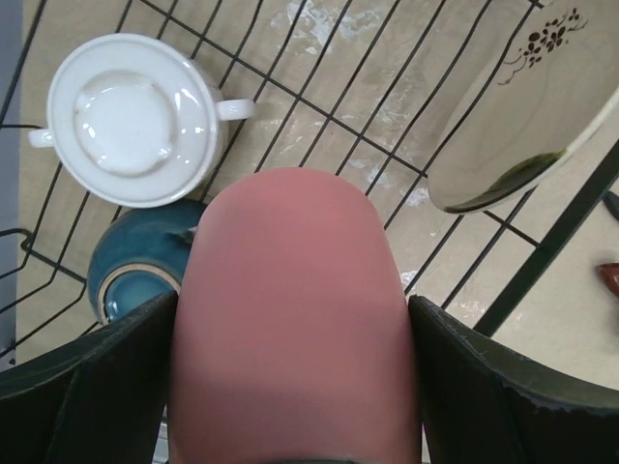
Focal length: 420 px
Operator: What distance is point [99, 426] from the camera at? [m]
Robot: 0.090 metres.
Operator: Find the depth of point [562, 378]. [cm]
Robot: 7.8 centimetres.
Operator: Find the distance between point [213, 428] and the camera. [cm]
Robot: 9.8 centimetres.
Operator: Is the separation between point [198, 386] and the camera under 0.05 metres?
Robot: No.
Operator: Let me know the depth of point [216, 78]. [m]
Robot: 0.316 metres.
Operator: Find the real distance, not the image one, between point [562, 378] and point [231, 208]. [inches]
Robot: 4.1 inches.
